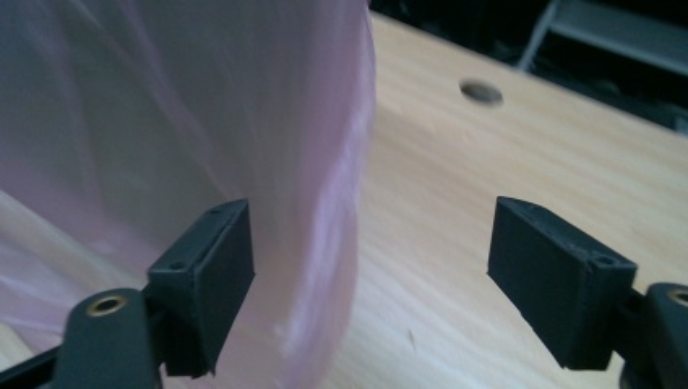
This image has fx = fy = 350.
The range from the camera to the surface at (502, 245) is 9cm.
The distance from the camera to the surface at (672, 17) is 145cm.
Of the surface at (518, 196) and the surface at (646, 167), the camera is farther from the surface at (646, 167).
